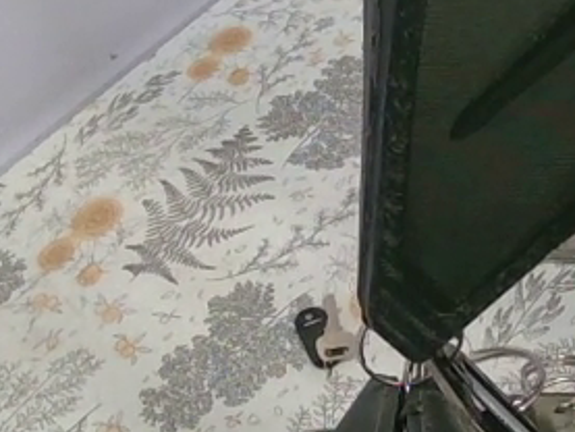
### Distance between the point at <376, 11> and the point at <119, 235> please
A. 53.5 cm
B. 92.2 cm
A.

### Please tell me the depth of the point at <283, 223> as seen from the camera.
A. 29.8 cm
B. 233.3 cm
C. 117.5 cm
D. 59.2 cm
D.

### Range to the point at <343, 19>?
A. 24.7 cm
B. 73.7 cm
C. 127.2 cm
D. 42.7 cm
B.

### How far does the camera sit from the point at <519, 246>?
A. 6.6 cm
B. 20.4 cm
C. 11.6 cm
C.

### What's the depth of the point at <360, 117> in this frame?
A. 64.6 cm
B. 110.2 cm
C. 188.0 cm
A.

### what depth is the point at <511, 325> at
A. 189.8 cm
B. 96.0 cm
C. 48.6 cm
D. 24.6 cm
C.

